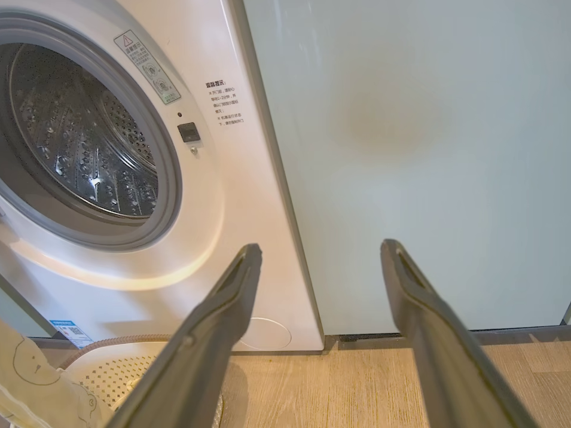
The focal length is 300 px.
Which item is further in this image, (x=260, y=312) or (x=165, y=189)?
(x=260, y=312)

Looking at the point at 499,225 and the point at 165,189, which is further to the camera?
the point at 165,189

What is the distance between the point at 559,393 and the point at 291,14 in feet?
2.219

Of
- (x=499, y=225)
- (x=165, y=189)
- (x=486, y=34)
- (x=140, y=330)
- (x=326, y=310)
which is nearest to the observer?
(x=486, y=34)

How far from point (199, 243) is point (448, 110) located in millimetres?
386

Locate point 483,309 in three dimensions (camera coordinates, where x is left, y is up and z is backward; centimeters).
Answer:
(-32.1, -15.7, -44.1)

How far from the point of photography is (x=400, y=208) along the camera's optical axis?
362 mm

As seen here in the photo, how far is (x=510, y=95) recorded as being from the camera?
26.6cm

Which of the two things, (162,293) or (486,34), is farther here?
(162,293)

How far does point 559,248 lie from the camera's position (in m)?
0.352

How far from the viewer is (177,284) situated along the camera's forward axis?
1.705ft

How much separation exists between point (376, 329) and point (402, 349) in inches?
4.32

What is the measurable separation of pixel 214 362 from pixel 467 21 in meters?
0.324

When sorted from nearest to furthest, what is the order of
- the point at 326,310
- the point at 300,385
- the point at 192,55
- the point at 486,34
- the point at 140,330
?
the point at 486,34
the point at 192,55
the point at 326,310
the point at 300,385
the point at 140,330

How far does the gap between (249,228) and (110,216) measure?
27.8cm

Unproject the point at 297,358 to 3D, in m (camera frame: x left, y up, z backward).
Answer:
(-0.025, -0.295, -0.600)

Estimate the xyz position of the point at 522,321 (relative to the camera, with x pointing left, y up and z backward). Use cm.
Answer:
(-39.5, -18.1, -44.2)

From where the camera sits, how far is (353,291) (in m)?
0.461

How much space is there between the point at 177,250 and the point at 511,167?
0.484 meters

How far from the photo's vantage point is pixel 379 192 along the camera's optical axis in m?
0.354

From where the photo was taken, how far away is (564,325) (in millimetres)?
434

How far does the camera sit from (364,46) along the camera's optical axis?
0.886ft

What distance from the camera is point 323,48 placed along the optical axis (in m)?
0.278
